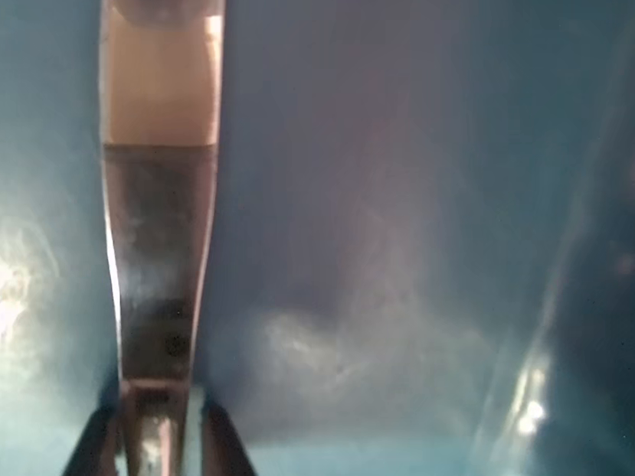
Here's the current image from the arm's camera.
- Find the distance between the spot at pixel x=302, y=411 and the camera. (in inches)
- Approx. 4.0 inches
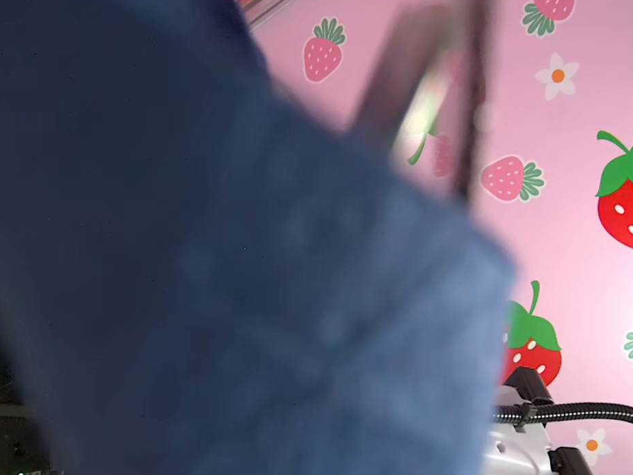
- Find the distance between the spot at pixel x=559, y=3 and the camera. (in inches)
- Approx. 26.7 inches
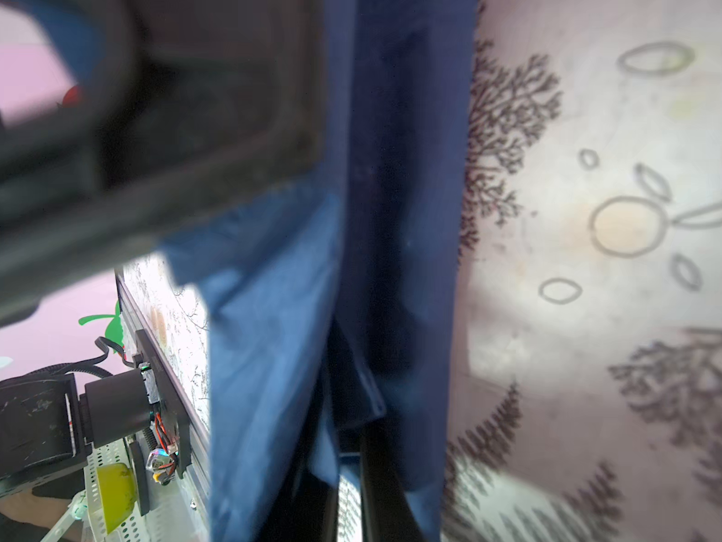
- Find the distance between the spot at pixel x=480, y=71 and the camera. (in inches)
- Approx. 2.5 inches
